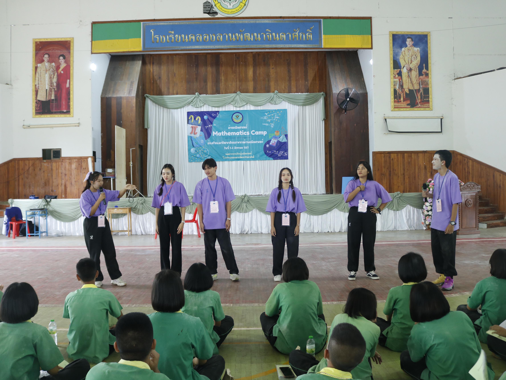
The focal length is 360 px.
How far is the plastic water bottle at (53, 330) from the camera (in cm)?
260.0
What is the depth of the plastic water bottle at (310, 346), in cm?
222.7
